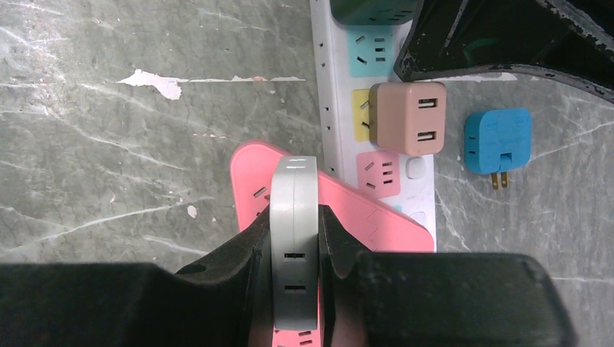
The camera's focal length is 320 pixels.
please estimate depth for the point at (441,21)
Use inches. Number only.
5.9
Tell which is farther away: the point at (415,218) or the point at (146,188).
point at (415,218)
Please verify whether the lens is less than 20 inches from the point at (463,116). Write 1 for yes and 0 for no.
1
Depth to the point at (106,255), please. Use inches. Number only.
7.6
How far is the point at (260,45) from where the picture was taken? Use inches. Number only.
8.3
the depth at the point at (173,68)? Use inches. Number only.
7.6
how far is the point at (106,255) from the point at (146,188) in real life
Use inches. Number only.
1.9
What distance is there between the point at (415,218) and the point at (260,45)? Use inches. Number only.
6.5
